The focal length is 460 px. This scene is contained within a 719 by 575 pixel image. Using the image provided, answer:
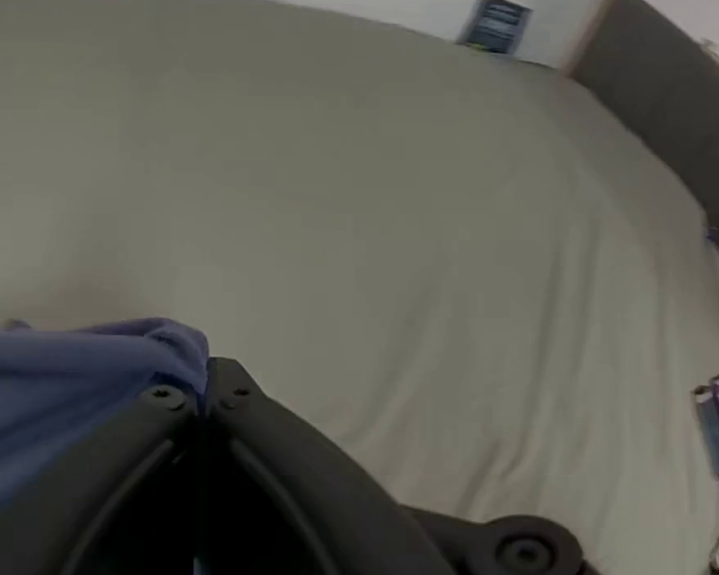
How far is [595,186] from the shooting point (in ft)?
2.753

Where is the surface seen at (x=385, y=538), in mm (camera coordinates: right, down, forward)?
(6, 36, 63)

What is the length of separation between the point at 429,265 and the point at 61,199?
39.6cm

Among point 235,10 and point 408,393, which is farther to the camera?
point 235,10

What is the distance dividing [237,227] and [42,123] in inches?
9.98

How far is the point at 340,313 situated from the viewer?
443 mm

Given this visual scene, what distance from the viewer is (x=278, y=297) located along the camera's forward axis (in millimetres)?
422

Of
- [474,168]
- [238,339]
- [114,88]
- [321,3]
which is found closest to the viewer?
[238,339]

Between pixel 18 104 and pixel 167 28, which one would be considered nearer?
pixel 18 104

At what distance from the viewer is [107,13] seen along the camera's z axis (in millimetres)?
589

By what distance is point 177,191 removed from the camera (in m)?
0.437

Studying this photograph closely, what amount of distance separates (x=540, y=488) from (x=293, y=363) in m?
0.281

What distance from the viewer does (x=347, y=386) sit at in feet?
1.327

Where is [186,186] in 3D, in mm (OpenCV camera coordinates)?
(-176, -102, 447)

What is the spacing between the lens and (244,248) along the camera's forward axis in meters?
0.436

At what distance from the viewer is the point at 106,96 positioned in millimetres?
469

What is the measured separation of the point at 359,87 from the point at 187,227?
1.450 ft

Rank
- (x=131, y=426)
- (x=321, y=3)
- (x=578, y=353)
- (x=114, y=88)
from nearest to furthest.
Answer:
1. (x=131, y=426)
2. (x=114, y=88)
3. (x=578, y=353)
4. (x=321, y=3)

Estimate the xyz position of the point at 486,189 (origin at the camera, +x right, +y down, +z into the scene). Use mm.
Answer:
(191, -133, 676)

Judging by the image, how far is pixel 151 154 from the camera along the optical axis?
44.9 centimetres

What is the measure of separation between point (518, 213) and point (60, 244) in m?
0.596

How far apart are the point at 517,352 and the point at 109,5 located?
0.815m
